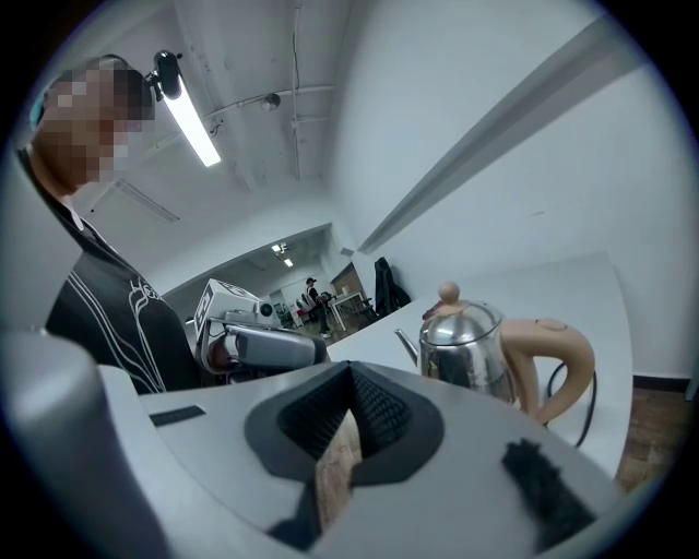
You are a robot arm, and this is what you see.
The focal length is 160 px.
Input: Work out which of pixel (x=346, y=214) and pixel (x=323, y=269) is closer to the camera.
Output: pixel (x=346, y=214)
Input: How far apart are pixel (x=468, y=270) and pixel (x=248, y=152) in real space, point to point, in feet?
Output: 9.7 feet
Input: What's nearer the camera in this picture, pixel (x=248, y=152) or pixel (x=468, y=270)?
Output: pixel (x=468, y=270)
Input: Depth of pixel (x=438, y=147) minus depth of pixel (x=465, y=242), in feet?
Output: -0.9 feet
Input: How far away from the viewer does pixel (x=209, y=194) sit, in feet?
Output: 6.9 feet
